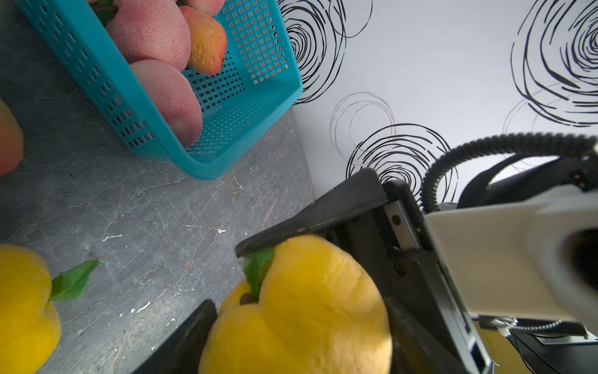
The surface at x=135, y=328 from the surface at x=170, y=289, distance (metres)? Just the number. 0.042
Is the surface at x=170, y=289 in front of the surface at x=310, y=32, as seen from the camera? True or false? true
Is the surface at x=364, y=47 farther from the camera than the surface at x=130, y=89? True or false? true
What depth would a depth sensor at the camera report for the surface at x=426, y=220 (metres)? Just the number. 0.118
